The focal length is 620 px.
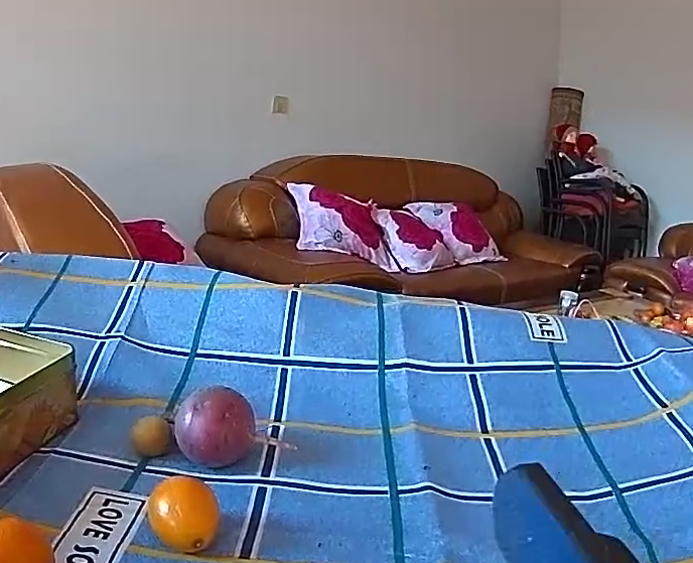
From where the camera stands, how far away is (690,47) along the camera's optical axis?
3.608 metres

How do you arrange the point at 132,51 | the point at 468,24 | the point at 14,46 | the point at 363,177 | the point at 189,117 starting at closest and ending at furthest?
the point at 14,46 < the point at 132,51 < the point at 189,117 < the point at 363,177 < the point at 468,24

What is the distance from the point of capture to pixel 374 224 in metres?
2.770

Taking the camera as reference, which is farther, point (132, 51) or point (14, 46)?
point (132, 51)

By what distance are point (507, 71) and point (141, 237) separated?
3030 millimetres

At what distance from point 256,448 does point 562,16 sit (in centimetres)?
488.7

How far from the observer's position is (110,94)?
8.253 feet

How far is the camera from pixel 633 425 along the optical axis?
17.07 inches

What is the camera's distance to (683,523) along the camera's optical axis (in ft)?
1.061

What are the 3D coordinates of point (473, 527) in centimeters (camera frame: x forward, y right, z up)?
(32.5, 7.6, -13.6)

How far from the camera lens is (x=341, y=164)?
314.2 cm

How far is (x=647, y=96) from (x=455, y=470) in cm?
434.3

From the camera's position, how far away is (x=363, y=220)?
272.6cm

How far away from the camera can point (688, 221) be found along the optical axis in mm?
3746

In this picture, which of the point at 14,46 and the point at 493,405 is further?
the point at 14,46

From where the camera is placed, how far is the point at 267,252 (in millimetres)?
2512

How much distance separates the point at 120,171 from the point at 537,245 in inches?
91.80

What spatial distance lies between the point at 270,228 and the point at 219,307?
7.189 feet

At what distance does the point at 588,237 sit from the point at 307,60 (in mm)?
2071

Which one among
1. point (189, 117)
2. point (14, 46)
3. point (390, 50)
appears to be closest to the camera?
point (14, 46)

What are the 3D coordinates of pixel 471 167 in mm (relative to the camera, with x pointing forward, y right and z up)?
(4016, 846, 746)

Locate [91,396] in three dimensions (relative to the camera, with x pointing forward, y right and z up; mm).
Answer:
(430, -189, -87)
